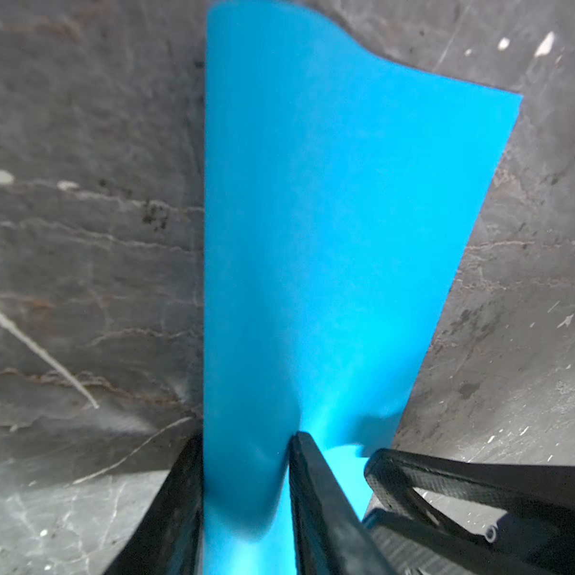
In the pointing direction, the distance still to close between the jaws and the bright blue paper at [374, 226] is 2 cm.
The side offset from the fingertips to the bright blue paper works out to 3 cm to the right.
